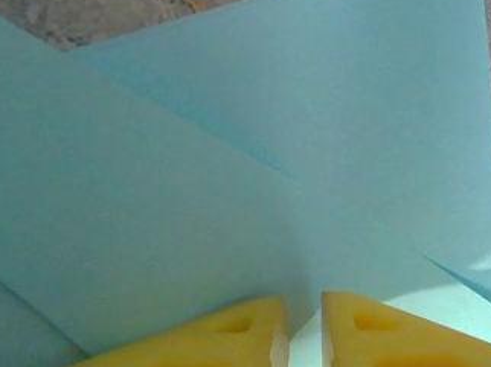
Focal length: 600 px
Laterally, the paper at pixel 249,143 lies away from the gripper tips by 0.7 cm to the left.
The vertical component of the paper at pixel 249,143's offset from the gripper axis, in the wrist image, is 3.1 cm up.
